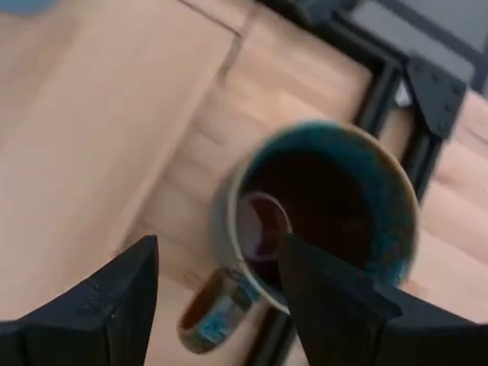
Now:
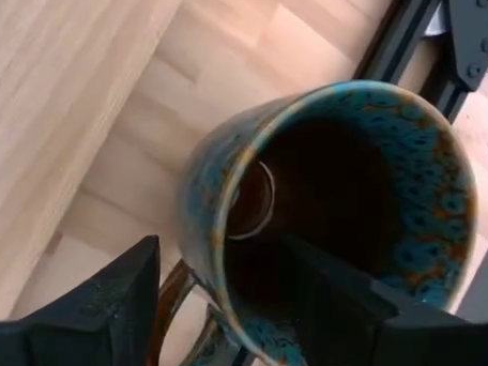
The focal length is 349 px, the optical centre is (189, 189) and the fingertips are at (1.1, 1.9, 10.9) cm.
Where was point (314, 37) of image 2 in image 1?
[311, 111]
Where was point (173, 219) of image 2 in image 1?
[208, 241]
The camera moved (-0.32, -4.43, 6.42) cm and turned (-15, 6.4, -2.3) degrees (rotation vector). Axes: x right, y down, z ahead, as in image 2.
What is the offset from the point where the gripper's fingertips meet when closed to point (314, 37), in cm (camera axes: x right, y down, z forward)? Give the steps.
Same point in image 1: (311, 111)
Lens distortion: small
With the camera's turn undone = (311, 111) rotated by (15, -6.4, 2.3) degrees = (283, 16)
Parallax in x = 283 − 314 = -31 px
Pixels from centre = 283 − 189 = 94 px
Depth = (focal length × move right − pixels from centre × move ahead) ÷ parallax = (349 × (-0.32) − 94 × 6.42) ÷ (-31) = (-111.68 − 603.48) ÷ (-31) = -715.16 ÷ (-31) = 23.1 cm
Right of the camera = (x − centre x) × depth ÷ focal length = (314 − 189) × 23.1 ÷ 349 = 8.3 cm
Down from the camera = (y − centre y) × depth ÷ focal length = (37 − 189) × 23.1 ÷ 349 = -10.1 cm
Offset = (right, down, depth) − fingertips = (8.3, -10.1, 23.1) − (1.1, 1.9, 10.9) = (7.2, -12.0, 12.2) cm
Between the fingers? no
